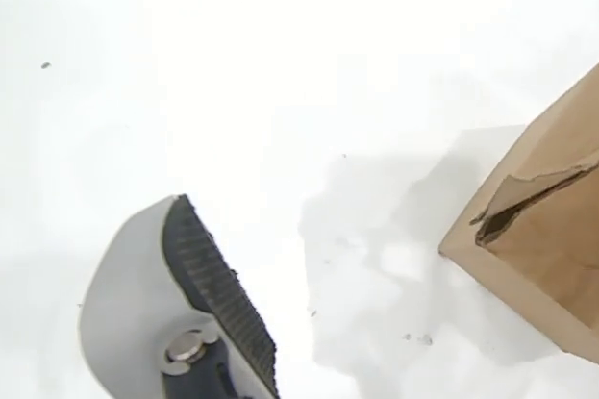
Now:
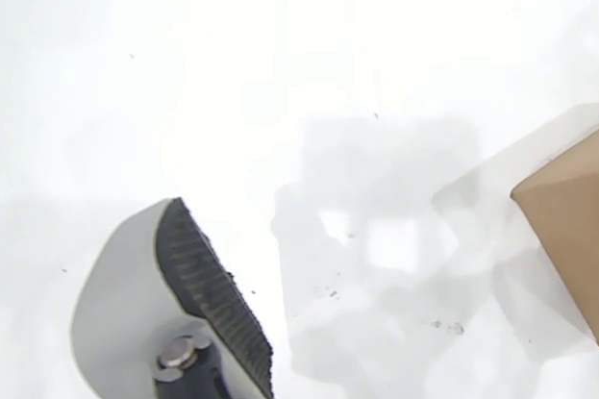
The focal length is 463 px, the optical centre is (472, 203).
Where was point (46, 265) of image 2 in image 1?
[58, 304]
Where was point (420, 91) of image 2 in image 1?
[381, 132]
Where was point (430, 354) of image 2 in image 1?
[402, 366]
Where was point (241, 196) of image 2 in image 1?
[226, 234]
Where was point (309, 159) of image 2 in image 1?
[285, 197]
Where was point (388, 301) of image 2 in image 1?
[362, 320]
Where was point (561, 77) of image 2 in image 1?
[507, 110]
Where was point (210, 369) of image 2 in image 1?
on the gripper
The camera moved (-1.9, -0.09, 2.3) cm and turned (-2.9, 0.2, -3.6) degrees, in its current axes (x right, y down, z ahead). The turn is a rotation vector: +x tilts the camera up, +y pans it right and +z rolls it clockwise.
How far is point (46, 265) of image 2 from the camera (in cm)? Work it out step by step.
Match in image 1: (58, 304)
Lens distortion: too large to triangulate
Depth ≈ 15.2 cm
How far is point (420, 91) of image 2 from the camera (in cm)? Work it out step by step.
Match in image 1: (381, 132)
Lens distortion: small
With the camera's turn undone = (381, 132) rotated by (2.9, -0.2, 3.6) degrees = (384, 102)
Parallax in x = 384 − 420 = -36 px
Pixels from centre = 384 − 472 = -88 px
Depth = (focal length × move right − pixels from centre × move ahead) ÷ parallax = (463 × (-1.9) − (-88) × 2.3) ÷ (-36) = (-879.7 − (-202.4)) ÷ (-36) = -677.3 ÷ (-36) = 18.8 cm
